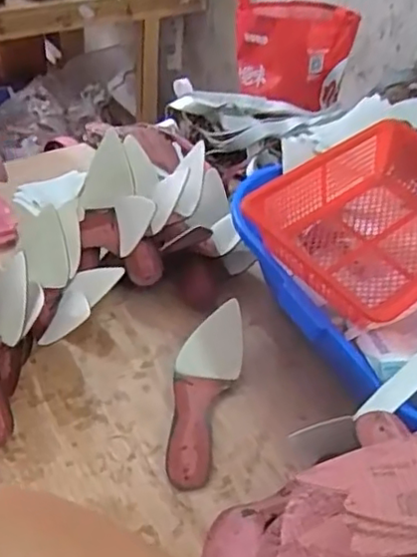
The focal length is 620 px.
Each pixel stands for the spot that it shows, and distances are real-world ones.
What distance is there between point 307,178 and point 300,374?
0.26 meters

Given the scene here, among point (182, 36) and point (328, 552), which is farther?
point (182, 36)

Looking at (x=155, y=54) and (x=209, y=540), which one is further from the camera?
(x=155, y=54)

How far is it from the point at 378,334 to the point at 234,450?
0.760ft

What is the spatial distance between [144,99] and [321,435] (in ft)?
7.27

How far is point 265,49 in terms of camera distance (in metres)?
1.29

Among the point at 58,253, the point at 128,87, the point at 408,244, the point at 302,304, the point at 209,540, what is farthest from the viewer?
the point at 128,87

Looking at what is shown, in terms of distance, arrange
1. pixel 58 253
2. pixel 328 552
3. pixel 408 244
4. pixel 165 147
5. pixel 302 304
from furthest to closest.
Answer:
pixel 165 147
pixel 58 253
pixel 408 244
pixel 302 304
pixel 328 552

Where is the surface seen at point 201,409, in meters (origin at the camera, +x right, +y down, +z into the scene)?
(-0.009, 0.171, 0.809)

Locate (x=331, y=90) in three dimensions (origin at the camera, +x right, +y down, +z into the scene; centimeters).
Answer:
(25.6, -38.9, 132.6)

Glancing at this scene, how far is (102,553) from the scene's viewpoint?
12.15 inches

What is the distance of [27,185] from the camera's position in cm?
114.9

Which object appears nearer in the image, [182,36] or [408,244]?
[408,244]

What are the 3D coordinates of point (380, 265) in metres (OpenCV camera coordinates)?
(0.225, -0.016, 0.825)

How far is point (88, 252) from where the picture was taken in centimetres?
94.8

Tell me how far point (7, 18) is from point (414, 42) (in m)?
1.19

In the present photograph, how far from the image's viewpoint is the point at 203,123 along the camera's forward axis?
129.6 cm

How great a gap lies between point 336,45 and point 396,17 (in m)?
0.26

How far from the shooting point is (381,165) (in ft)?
2.98

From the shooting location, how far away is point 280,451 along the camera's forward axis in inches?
30.62

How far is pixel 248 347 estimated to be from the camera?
90.4 cm

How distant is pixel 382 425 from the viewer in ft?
1.93

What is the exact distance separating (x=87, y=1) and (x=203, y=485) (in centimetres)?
170.5
